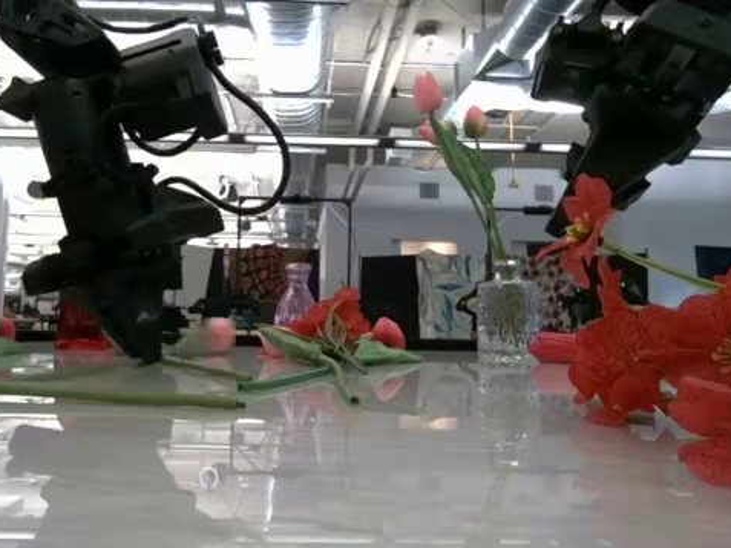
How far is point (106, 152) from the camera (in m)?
0.344
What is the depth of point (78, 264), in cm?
35.8
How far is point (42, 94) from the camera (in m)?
0.336
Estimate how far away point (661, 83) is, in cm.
28.1
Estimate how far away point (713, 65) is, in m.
0.265
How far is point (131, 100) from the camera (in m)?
0.334
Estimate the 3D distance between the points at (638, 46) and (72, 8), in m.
0.352
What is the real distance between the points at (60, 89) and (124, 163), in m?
0.061
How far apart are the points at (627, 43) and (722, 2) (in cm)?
9.7
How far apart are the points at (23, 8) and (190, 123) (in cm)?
13.1
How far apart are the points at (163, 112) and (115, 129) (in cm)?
4.2
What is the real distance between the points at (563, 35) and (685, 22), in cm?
9.1
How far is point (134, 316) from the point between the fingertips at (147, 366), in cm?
4.5
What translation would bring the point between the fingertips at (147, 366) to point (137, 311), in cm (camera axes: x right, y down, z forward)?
-0.2, -4.2, -1.7
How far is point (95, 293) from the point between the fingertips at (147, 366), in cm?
6.5
